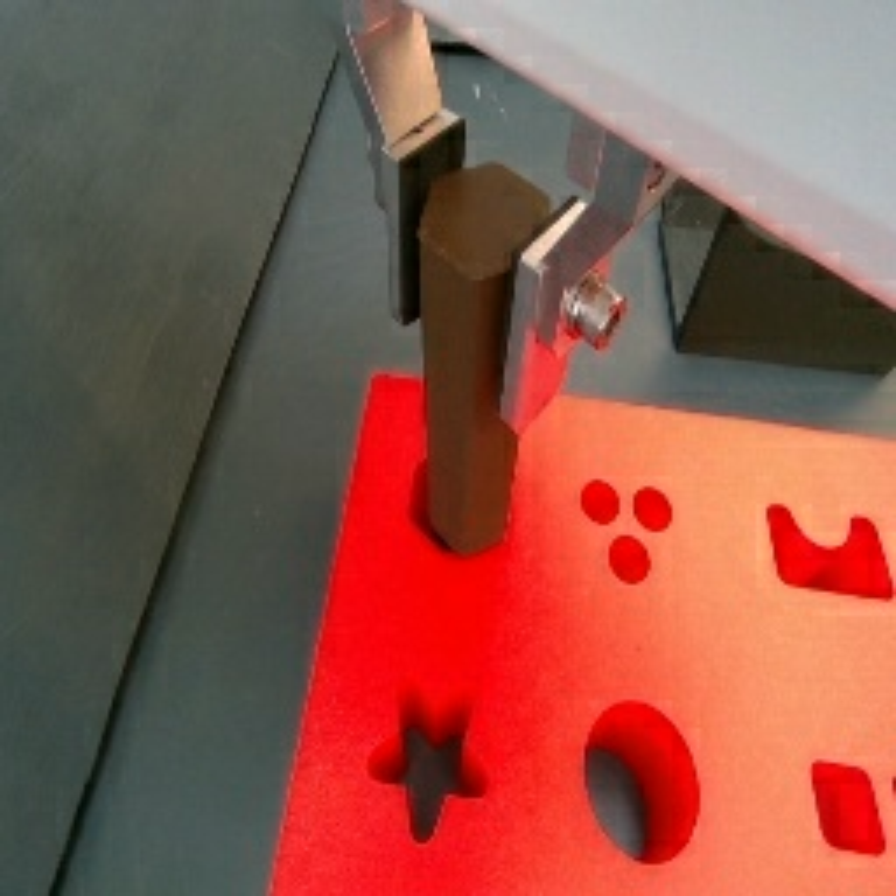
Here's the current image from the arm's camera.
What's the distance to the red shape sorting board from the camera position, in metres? approximately 0.192 m
